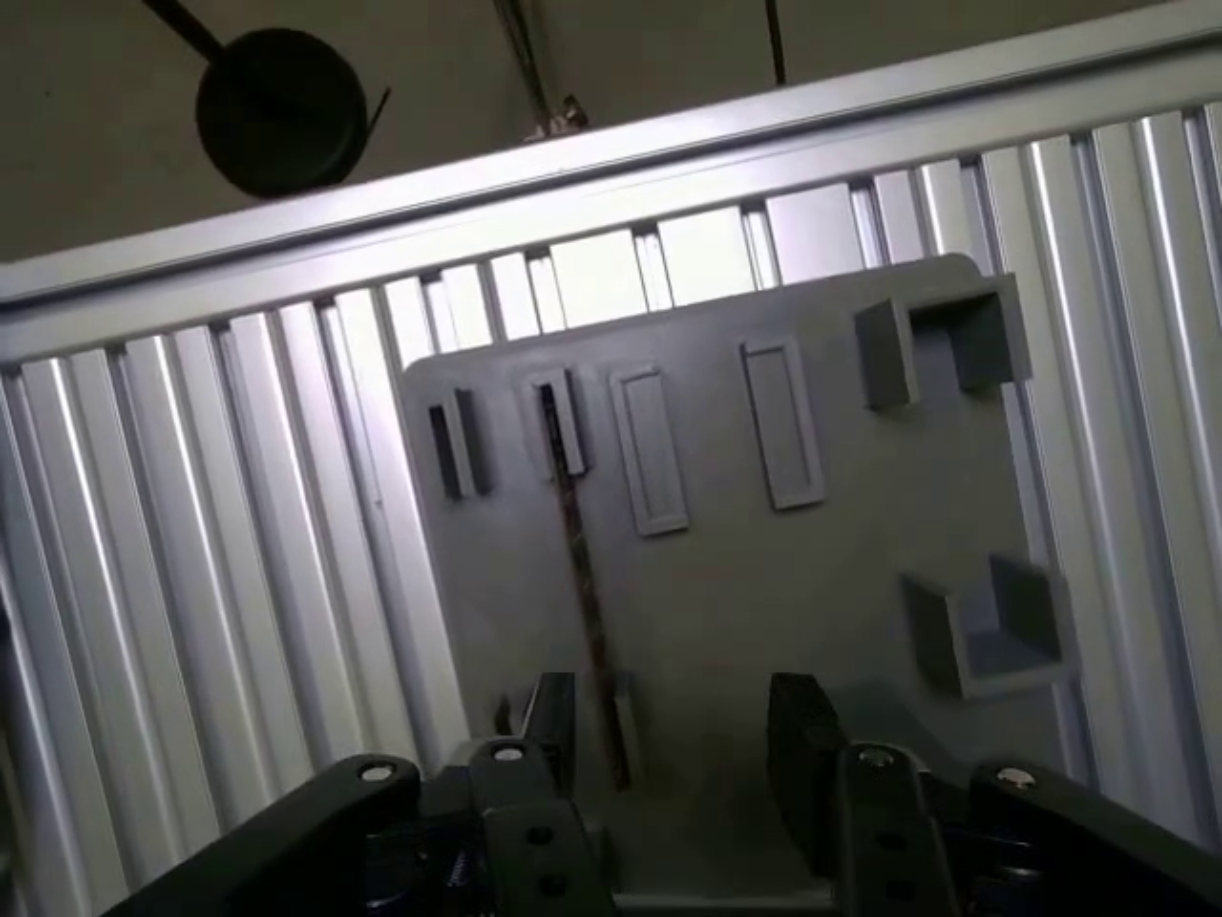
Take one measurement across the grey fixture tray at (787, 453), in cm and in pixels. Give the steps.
Physical size ~ 20.6 cm
Opposite edges: (454, 652), (1025, 543)
Apparent size = sqrt((1025 - 454)**2 + (652 - 543)**2) = 581 px
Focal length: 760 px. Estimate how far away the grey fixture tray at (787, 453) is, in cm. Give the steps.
Depth = focal length * physical size / apparent size = 760 * 20.6 / 581 = 26.9 cm
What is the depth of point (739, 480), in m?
0.264
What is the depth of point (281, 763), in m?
0.280
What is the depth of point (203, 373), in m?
0.274
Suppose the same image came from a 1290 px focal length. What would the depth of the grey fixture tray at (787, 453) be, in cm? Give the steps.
Depth = focal length * physical size / apparent size = 1290 * 20.6 / 581 = 45.7 cm
